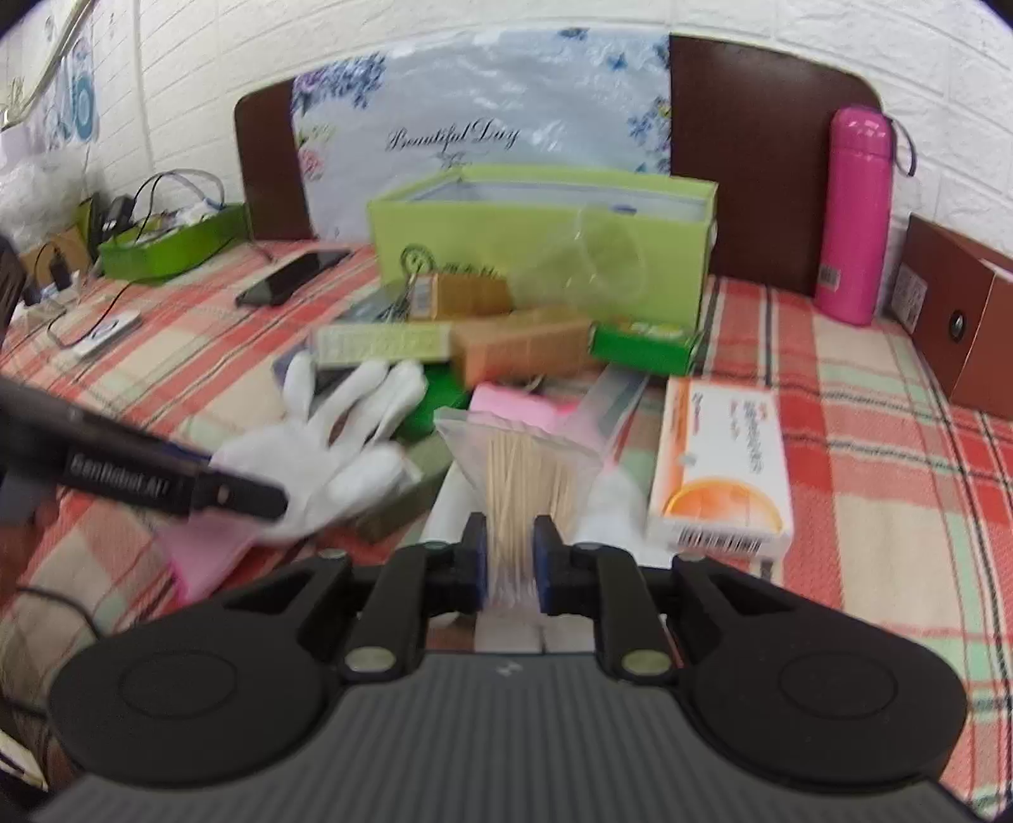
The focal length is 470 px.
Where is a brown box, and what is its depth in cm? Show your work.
Location: (539, 341)
Endpoints: (517, 312), (526, 377)
Span in the image = sqrt((526 - 517)**2 + (377 - 312)**2) = 66 px
True span ~ 3.8 cm
Distance from the camera = focal length * true span / span in the image = 470 * 3.8 / 66 = 27.1 cm
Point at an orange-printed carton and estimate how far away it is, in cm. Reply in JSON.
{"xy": [719, 492], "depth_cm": 19.3}
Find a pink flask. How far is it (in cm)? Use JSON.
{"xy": [863, 138], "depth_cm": 25.3}
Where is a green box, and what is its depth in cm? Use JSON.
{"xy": [473, 218], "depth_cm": 32.9}
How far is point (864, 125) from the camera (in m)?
0.248
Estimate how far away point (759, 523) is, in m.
0.176
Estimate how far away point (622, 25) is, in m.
0.334
